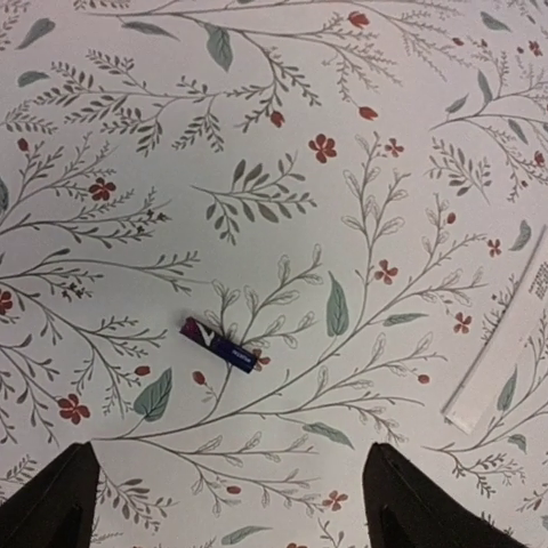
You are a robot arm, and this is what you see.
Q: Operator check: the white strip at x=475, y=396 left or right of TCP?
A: right
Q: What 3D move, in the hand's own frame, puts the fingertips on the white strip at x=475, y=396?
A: right by 154 mm; down by 72 mm; forward by 89 mm
